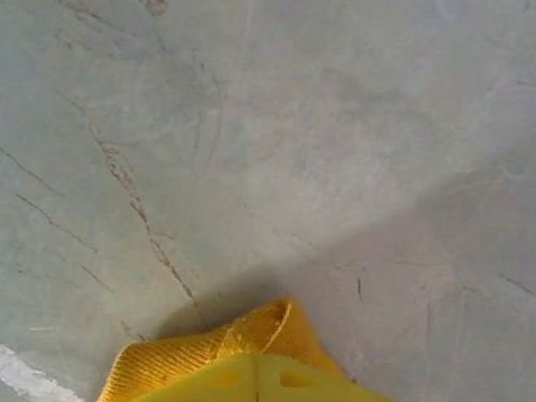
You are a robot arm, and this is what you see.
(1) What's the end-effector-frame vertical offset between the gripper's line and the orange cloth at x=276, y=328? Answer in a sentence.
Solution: You need 0.1 in up.
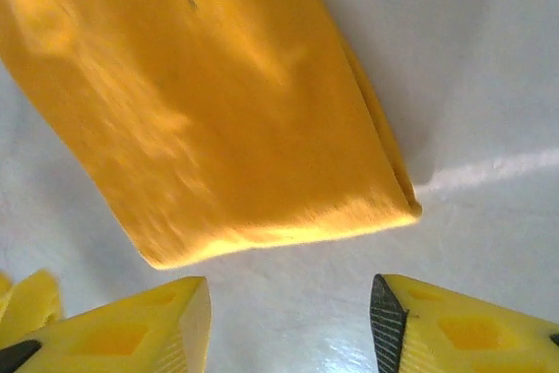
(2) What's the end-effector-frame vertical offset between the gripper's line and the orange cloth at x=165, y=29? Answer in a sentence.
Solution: You need 1.7 in up.
